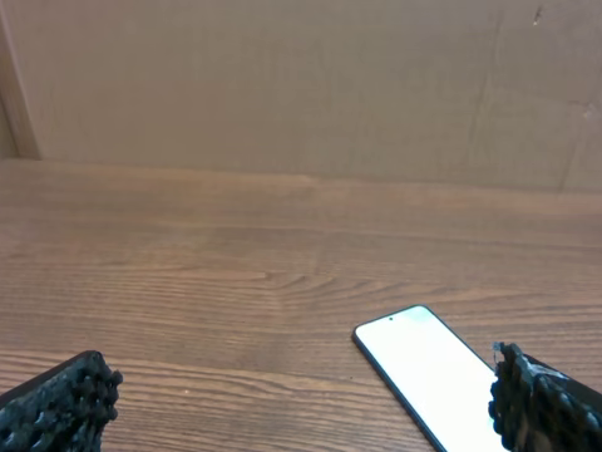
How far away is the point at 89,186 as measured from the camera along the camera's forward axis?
57.7 cm

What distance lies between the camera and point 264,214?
1.690 feet

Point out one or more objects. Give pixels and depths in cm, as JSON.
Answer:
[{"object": "brown cardboard wall", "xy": [307, 87], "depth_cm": 56.8}, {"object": "phone", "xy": [433, 376], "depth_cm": 29.8}]

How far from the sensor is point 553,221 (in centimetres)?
51.0

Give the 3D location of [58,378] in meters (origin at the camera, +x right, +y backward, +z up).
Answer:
(-0.046, -0.078, -0.029)

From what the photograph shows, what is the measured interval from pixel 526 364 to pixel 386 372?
0.231 meters

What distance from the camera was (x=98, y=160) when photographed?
0.655m

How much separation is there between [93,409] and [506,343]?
328mm

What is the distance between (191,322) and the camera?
347 millimetres

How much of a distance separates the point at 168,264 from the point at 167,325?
0.092 meters

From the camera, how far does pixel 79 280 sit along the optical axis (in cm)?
39.3

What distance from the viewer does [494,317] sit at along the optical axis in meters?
0.357

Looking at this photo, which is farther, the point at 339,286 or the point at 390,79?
the point at 390,79

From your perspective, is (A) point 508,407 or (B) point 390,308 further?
(B) point 390,308

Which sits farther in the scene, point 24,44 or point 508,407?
point 24,44

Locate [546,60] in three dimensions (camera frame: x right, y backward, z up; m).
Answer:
(0.319, -0.521, 0.214)

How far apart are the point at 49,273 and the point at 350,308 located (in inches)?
11.66

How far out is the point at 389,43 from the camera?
530 mm
